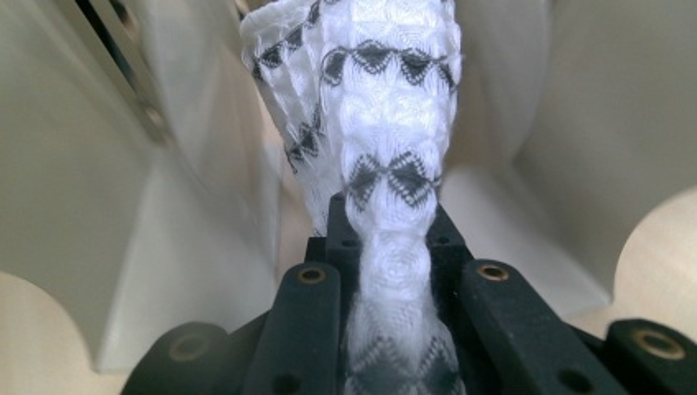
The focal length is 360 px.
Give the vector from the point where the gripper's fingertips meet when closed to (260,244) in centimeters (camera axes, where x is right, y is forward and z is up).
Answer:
(-6.0, 9.6, -2.1)

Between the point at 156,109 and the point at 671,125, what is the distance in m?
0.270

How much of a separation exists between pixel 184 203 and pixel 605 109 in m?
0.233

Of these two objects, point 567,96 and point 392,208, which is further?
point 567,96

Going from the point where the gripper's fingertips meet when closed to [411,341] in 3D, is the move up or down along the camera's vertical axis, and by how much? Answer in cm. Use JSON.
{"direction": "down", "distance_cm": 2.1}

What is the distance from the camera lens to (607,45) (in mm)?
154

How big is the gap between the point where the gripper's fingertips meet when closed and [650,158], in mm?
129

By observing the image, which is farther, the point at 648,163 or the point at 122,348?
the point at 122,348

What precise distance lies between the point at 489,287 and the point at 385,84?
2.14 inches

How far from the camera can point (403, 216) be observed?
8.3cm

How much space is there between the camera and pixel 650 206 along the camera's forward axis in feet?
0.522

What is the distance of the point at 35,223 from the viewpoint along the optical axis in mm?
147

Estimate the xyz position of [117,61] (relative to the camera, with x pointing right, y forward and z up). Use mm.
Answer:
(-134, 206, 79)

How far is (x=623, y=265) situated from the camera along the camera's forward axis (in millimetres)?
204

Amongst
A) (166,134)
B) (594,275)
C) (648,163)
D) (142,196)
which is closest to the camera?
(648,163)

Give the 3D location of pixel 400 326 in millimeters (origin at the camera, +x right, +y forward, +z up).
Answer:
(10, 70, -25)

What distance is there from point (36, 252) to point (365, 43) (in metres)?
0.156

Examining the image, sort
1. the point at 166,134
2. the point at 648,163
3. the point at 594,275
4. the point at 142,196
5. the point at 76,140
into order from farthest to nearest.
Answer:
the point at 166,134 > the point at 142,196 > the point at 594,275 > the point at 76,140 > the point at 648,163

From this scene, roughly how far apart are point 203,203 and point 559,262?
216mm

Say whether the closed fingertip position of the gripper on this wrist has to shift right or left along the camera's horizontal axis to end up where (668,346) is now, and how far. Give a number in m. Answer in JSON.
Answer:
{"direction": "right", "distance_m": 0.043}

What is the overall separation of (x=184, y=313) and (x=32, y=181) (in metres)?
0.092

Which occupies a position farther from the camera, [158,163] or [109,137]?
[158,163]

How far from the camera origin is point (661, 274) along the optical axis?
201 mm

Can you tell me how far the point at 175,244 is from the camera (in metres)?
0.209

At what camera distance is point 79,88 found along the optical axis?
0.184m

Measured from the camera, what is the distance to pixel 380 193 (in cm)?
8.5

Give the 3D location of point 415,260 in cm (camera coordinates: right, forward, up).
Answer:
(1.4, 7.6, -1.4)
